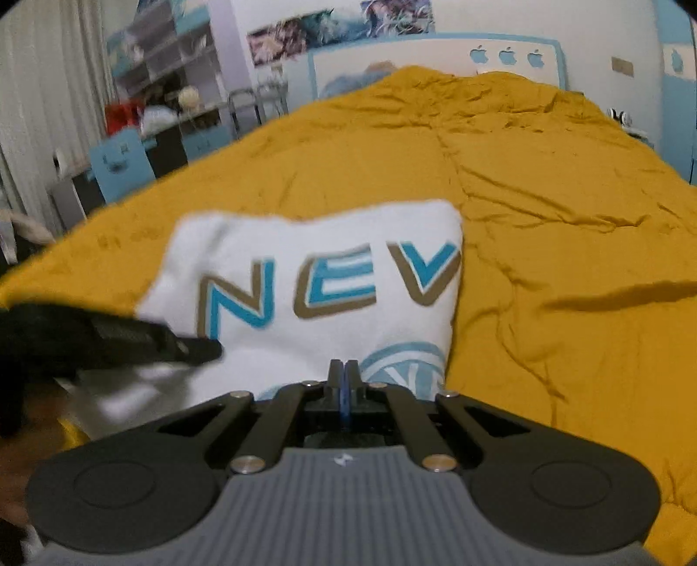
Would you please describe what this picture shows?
A black gripper is close to a white cloth item with large blue and brown letters, lying on a mustard-coloured bed in a bedroom.
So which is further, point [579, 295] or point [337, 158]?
Point [337, 158]
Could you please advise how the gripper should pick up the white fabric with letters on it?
Pinch a fold and lift gently.
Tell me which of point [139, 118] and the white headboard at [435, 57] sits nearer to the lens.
The white headboard at [435, 57]
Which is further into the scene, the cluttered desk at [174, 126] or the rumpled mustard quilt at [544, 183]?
The cluttered desk
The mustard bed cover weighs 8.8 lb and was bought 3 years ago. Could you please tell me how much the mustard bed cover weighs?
The mustard bed cover weighs 8.8 lb.
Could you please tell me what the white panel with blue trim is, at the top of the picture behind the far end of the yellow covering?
It is the headboard of the bed.
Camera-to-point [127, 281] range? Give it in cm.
32.0 cm
